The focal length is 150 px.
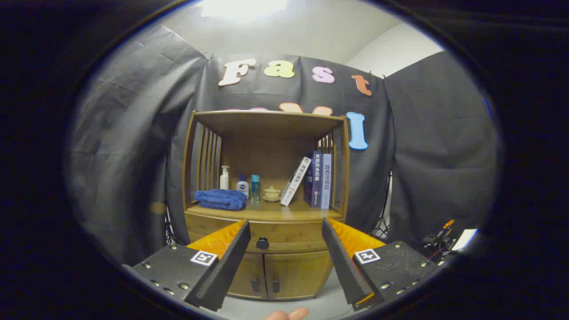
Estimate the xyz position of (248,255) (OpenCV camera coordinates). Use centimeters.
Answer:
(-12.9, 33.4, 37.6)

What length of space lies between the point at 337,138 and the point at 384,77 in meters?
1.268

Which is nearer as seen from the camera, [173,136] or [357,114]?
[173,136]

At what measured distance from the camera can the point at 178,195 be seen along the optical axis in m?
0.692

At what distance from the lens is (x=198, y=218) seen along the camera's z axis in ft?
1.244

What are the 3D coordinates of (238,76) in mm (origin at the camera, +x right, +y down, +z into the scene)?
(-374, -766, 833)

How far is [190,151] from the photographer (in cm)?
39.8

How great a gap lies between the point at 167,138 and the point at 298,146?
0.837 m

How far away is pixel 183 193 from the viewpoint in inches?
14.67

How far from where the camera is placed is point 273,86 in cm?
84.9

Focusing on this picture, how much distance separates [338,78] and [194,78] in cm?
111.8

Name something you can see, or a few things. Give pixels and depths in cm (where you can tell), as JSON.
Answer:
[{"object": "pale cream lidded cup", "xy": [271, 194], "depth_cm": 66.4}, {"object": "clear teal bottle", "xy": [255, 186]}, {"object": "countertop", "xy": [266, 213], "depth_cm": 48.7}, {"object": "pale blue book", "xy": [326, 181], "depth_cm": 56.3}, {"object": "white pump bottle", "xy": [225, 178], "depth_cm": 66.9}, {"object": "deep blue folded towel", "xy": [221, 199], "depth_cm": 45.8}]

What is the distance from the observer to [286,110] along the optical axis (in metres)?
0.838

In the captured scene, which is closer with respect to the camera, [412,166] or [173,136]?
[173,136]

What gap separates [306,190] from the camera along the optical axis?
684mm

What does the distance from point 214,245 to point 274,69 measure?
3.949 ft

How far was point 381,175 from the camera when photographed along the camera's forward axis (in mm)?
941

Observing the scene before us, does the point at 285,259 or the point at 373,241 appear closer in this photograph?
the point at 373,241
